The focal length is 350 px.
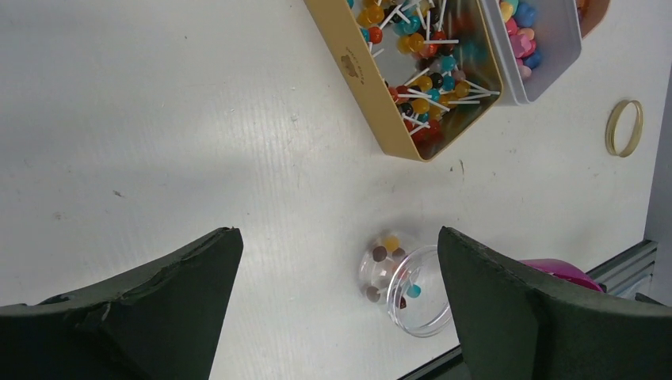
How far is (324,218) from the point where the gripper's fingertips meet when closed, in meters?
0.16

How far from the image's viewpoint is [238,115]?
0.833 feet

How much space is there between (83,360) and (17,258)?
0.697 feet

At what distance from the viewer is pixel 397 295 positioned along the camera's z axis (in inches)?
13.15

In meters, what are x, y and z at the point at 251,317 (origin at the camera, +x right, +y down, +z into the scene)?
(-0.076, 0.105, 0.291)

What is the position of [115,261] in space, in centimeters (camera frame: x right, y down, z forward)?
(-15.5, 4.7, 23.4)

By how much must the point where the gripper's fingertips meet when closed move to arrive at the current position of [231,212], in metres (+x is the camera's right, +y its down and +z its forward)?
(-0.084, -0.004, 0.116)

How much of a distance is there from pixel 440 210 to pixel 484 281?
279 mm

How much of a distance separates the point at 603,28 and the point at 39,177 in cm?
62.2

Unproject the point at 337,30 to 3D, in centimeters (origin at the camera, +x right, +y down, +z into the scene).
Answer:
(-0.3, -11.9, 24.9)

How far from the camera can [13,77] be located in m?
0.19

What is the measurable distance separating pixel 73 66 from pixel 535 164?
47.3 centimetres

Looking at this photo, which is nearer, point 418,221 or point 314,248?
point 314,248

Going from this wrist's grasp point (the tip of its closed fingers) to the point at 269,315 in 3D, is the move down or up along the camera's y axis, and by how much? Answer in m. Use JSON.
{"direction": "down", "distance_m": 0.088}

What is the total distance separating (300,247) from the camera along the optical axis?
0.985ft

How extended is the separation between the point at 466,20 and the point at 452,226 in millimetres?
209

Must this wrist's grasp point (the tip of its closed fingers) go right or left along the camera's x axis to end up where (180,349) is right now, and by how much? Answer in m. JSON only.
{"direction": "left", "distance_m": 0.044}

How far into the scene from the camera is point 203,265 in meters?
0.11

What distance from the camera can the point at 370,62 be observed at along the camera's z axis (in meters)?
0.24

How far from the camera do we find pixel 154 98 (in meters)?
0.23

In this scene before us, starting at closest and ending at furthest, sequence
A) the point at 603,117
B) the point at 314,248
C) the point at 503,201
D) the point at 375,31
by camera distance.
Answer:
the point at 375,31 < the point at 314,248 < the point at 503,201 < the point at 603,117

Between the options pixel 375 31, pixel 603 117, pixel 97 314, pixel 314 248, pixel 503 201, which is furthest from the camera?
pixel 603 117

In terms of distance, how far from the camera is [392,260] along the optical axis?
339 millimetres

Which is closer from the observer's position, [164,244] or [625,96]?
[164,244]

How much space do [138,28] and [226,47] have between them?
0.05 m

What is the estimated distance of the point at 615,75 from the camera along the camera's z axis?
1.595 ft
